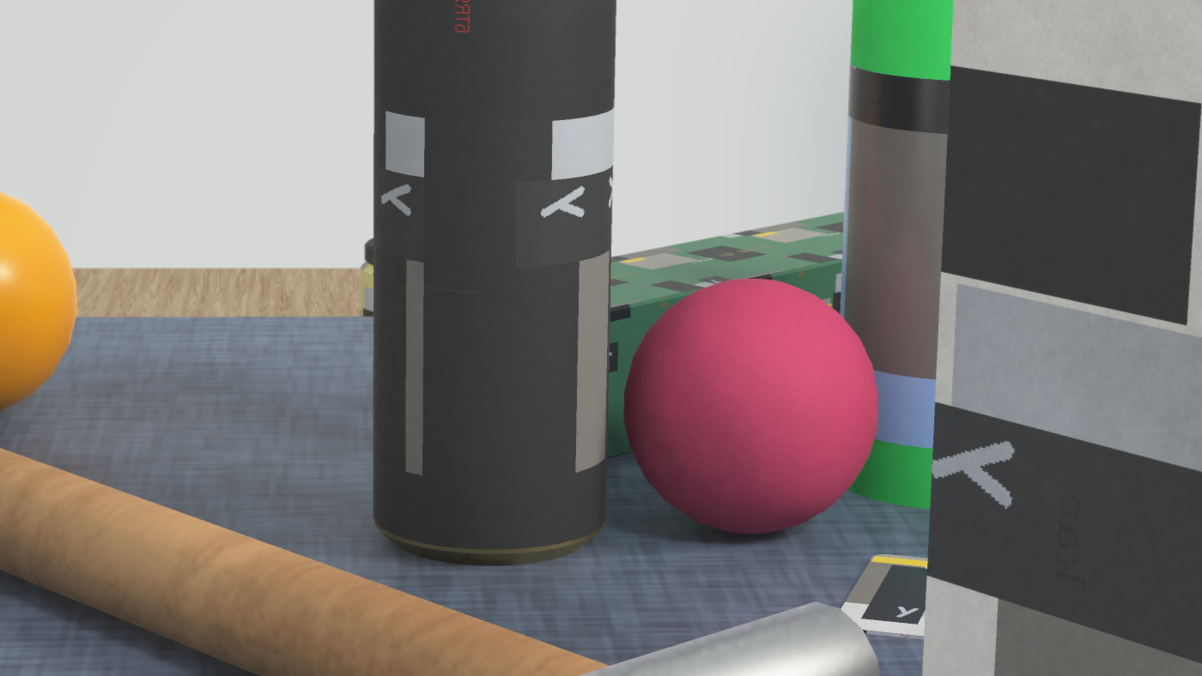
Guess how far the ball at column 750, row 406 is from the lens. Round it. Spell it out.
Twenty-five inches

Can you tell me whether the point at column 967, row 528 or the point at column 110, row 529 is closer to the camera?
The point at column 967, row 528

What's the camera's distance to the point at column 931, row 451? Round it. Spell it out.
Twenty-seven inches

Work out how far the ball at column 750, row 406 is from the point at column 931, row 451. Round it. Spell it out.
Three inches

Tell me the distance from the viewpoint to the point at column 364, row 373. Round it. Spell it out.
Thirty-two inches

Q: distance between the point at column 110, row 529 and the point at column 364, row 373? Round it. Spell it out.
Nine inches

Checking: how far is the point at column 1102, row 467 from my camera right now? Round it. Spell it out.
Sixteen inches

